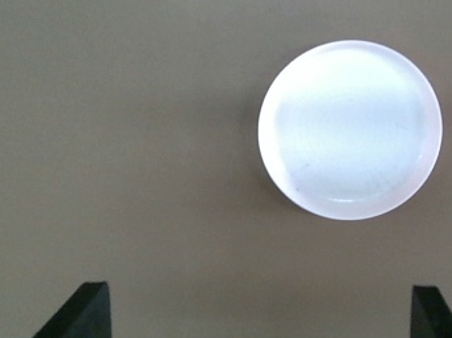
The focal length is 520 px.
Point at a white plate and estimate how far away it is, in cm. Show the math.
Pixel: (350, 127)
Opposite edges: (285, 194), (414, 66)
Size in the image = √((414 − 285)² + (194 − 66)²) = 182 px
Actual size ≈ 18.4 cm
Depth = focal length × actual size / size in the image = 520 × 18.4 / 182 = 52.6 cm
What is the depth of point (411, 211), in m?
0.549
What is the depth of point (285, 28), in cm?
52.0
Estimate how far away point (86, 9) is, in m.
0.520
